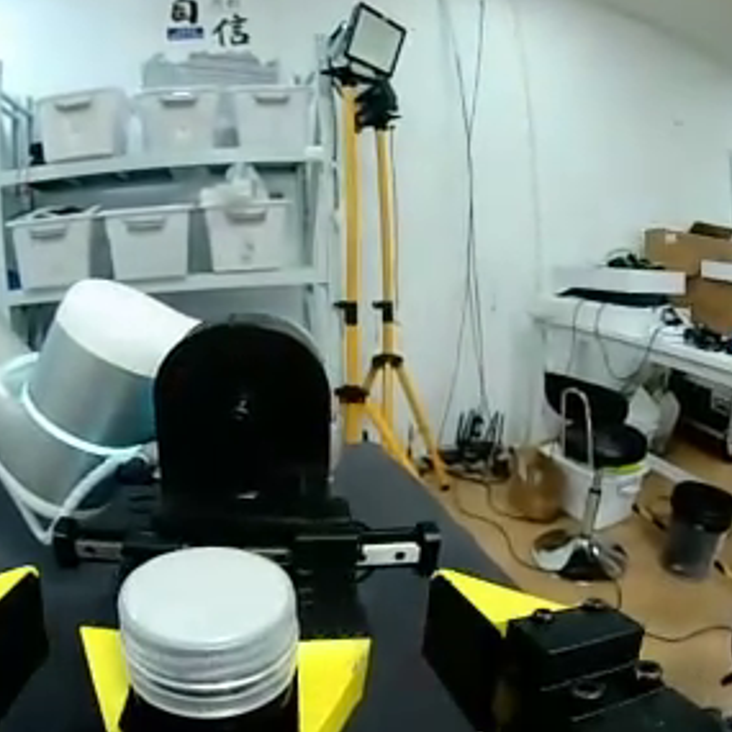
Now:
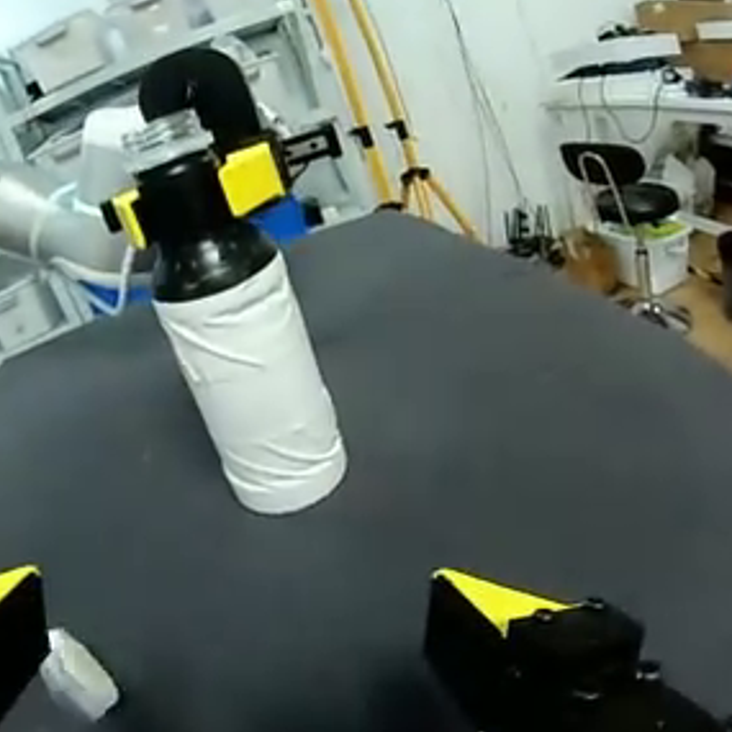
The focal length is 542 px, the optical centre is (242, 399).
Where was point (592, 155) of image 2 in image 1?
[577, 392]
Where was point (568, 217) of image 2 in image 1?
[525, 432]
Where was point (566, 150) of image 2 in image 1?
[551, 379]
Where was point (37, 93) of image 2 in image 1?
[38, 158]
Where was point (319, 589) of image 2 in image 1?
out of view
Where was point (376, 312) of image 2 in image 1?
hidden
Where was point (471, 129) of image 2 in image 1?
[453, 324]
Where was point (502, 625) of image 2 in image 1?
on the gripper
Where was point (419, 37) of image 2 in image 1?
[432, 218]
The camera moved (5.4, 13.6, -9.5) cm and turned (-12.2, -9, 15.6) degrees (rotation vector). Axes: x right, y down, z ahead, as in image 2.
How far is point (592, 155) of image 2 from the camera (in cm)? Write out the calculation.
In image 1: (577, 392)
Lens distortion: too large to triangulate
Depth by eye ≈ 114.2 cm
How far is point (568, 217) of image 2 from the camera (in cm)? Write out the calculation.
In image 1: (525, 432)
Lens distortion: too large to triangulate
Depth by eye ≈ 213.6 cm
